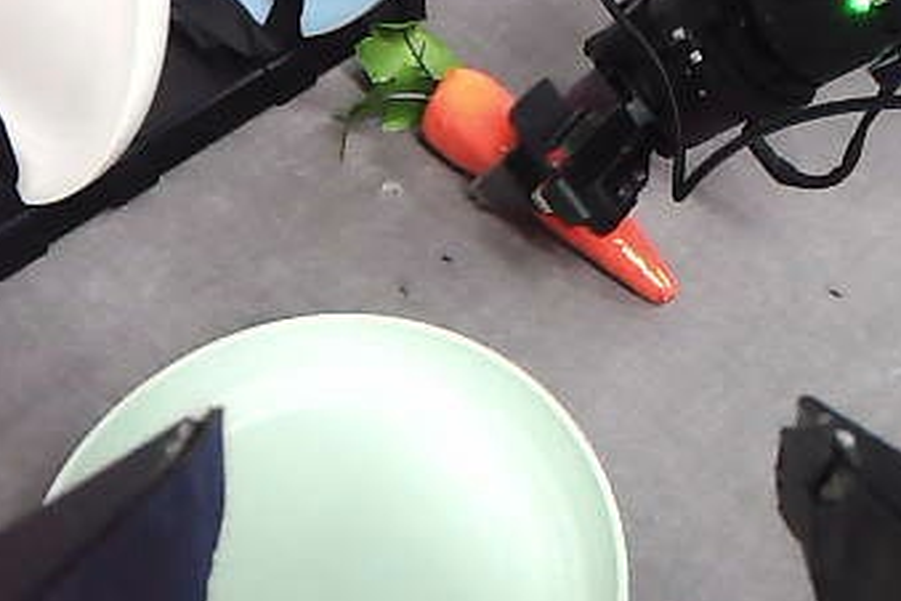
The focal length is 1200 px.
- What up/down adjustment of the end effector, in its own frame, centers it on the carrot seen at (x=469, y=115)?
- Down by 7.6 centimeters.
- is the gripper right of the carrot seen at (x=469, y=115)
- Yes.
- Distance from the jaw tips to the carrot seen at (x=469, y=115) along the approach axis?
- Around 38.3 centimeters.
